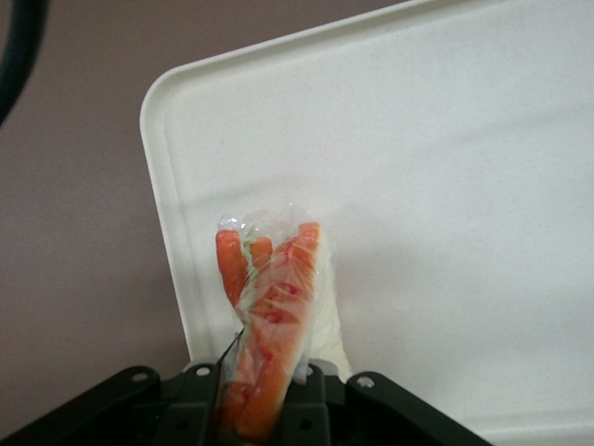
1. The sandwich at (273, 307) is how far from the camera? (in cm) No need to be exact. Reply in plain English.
Somewhere near 14 cm.
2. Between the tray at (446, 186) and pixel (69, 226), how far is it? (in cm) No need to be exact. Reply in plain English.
I get 26 cm.
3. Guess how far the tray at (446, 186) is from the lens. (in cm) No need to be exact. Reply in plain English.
Close to 21 cm.
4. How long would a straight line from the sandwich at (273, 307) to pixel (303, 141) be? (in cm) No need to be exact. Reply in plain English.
approx 12 cm
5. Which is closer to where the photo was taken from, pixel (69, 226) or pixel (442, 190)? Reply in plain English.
The closer one is pixel (442, 190).
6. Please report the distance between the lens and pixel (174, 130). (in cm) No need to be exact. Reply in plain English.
Maybe 24 cm.
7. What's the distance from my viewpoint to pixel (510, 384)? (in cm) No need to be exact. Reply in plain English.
Maybe 22 cm.
